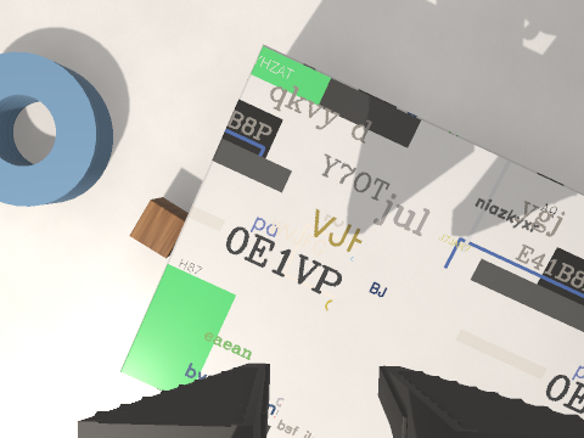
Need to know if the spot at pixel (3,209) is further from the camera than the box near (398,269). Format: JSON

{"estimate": true}

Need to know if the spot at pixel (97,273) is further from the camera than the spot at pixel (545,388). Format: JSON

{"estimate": true}

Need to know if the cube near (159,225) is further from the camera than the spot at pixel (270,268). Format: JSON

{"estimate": true}

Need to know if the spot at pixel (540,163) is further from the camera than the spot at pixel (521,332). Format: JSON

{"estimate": true}

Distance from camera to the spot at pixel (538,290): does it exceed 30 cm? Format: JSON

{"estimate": false}

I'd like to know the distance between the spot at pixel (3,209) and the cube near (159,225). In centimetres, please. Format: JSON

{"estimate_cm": 9}

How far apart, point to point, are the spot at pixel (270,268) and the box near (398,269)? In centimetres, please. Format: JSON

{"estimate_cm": 5}

